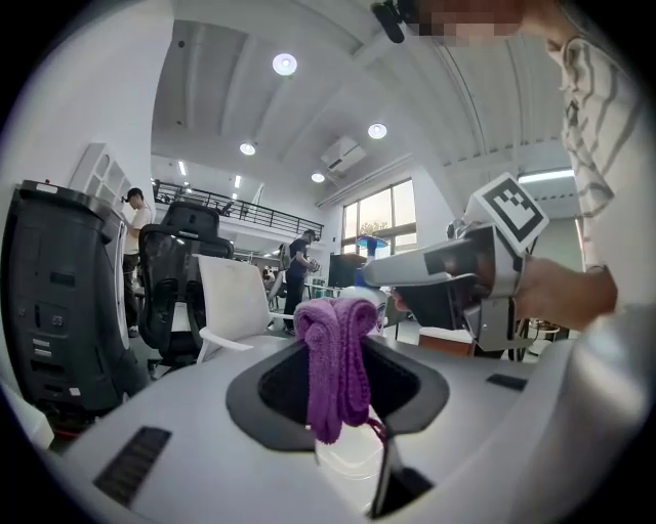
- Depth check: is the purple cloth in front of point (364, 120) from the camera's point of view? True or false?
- true
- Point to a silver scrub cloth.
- I can't see the silver scrub cloth here.
